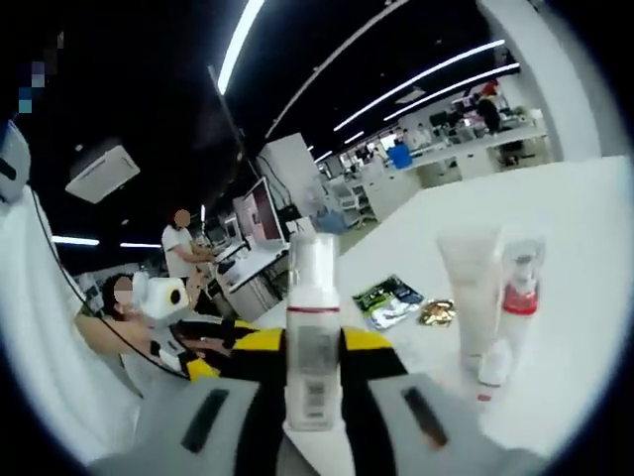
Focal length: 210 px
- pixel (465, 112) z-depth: 2.95 m.
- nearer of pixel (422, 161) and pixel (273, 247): Pixel (273, 247).
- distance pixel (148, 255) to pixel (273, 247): 5.32 m.
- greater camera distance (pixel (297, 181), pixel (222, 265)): Pixel (297, 181).
